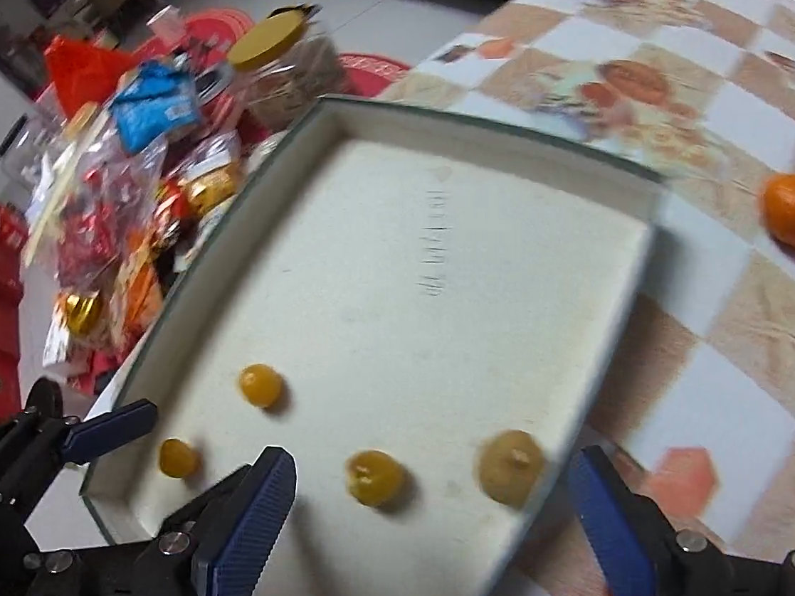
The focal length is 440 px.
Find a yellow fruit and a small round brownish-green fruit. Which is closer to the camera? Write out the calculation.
Yellow fruit: at (262, 385), depth ≈ 19.4 cm
Small round brownish-green fruit: at (511, 462), depth ≈ 15.1 cm
Comparison: 15.1 < 19.4
Closer: small round brownish-green fruit
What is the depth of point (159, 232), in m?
0.427
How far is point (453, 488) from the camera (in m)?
0.174
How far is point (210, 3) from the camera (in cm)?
216.9
